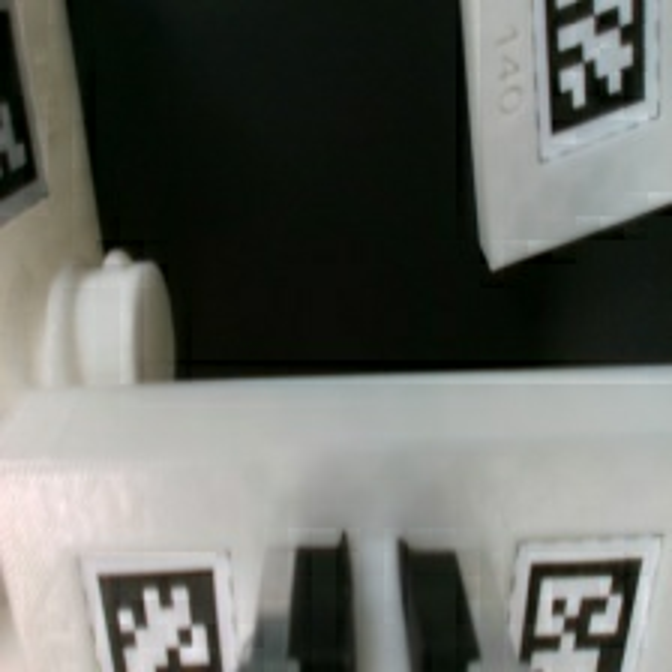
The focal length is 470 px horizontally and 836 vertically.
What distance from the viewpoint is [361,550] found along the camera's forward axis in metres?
0.07

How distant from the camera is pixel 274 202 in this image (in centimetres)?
12.3

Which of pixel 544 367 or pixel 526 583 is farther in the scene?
pixel 544 367

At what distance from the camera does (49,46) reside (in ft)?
0.35

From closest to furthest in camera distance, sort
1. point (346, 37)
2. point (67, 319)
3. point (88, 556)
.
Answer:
point (88, 556) < point (67, 319) < point (346, 37)

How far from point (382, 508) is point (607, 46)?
7.4 centimetres

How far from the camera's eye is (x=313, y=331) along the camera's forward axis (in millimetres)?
130

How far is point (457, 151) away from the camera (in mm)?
118

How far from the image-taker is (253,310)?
0.424 feet

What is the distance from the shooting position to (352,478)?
68mm

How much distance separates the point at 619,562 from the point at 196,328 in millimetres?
103

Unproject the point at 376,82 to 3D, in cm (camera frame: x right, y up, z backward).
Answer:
(0.9, 3.4, -11.5)

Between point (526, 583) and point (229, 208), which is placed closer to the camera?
point (526, 583)

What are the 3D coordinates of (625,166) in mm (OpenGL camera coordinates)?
(61, 20, -103)

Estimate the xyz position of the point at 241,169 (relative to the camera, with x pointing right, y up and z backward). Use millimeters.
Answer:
(-25, 23, -121)

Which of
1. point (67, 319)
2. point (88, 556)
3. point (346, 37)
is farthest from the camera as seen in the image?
point (346, 37)

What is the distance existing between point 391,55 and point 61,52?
0.08 m

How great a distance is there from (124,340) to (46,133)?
39 mm

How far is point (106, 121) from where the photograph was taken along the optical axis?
0.12 metres

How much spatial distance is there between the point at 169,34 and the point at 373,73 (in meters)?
0.05

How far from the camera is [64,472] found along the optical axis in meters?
0.07

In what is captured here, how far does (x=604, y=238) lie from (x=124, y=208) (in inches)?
4.87

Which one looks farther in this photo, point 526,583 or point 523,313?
point 523,313
